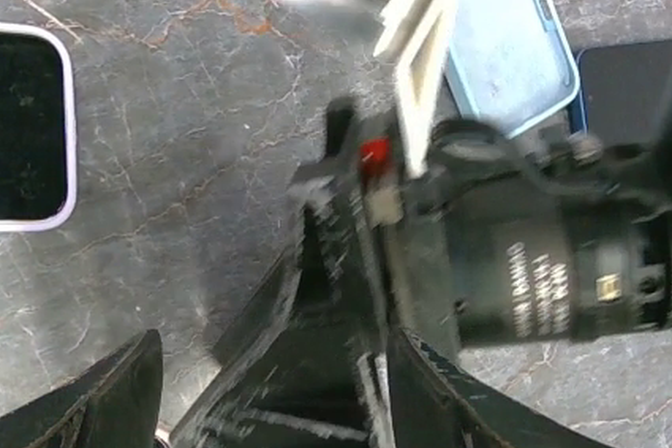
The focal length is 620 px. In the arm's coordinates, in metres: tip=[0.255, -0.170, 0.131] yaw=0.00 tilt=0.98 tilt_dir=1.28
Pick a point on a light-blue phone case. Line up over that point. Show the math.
Light-blue phone case: at (497, 21)
Going straight down, the gripper lands at: (166, 325)
Gap right in the picture ~ 0.175 m
Gap up in the picture ~ 0.157 m
Picture right, in the arm's axes = (cos(yaw), sin(yaw)) = (cos(0.00), sin(0.00)) = (1.000, 0.000)
Picture up, in the arm's axes = (-sin(yaw), cos(yaw)) = (0.000, 1.000)
Move = gap right * picture right + gap up * picture up = 0.175 * (1.000, 0.000) + 0.157 * (0.000, 1.000) = (0.175, 0.157) m
New position = tip + move = (0.255, -0.170) + (0.175, 0.157) = (0.430, -0.013) m
Distance to move = sqrt(0.175**2 + 0.157**2) = 0.235 m
Lined up to begin with (within 0.02 m)? 0.235 >= 0.02, so no
